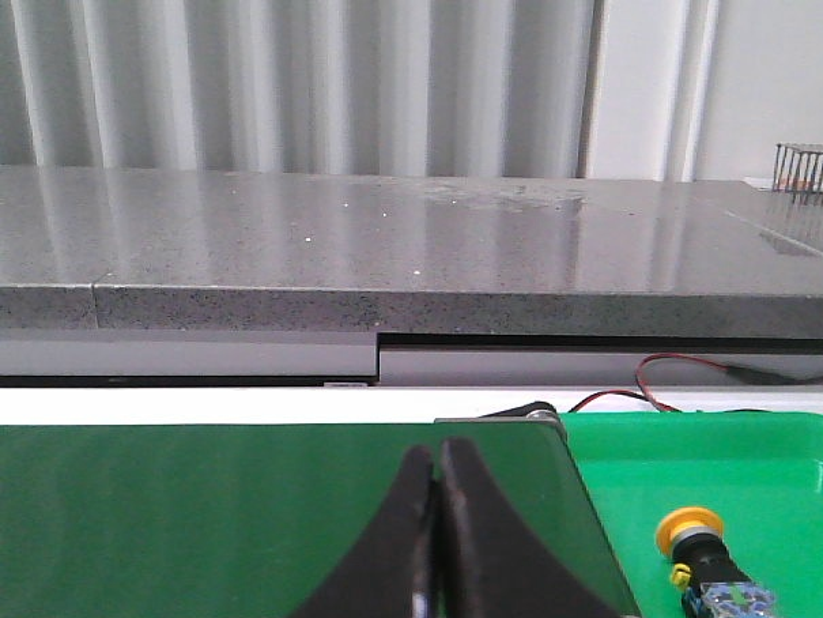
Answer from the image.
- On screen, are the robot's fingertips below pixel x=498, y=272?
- Yes
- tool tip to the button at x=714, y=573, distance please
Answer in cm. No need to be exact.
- ~29cm
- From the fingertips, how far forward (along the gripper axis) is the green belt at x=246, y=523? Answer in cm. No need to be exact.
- ~16cm
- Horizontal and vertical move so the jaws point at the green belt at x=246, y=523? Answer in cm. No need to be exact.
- Left: 9cm, down: 13cm
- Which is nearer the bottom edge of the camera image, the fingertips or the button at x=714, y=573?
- The button at x=714, y=573
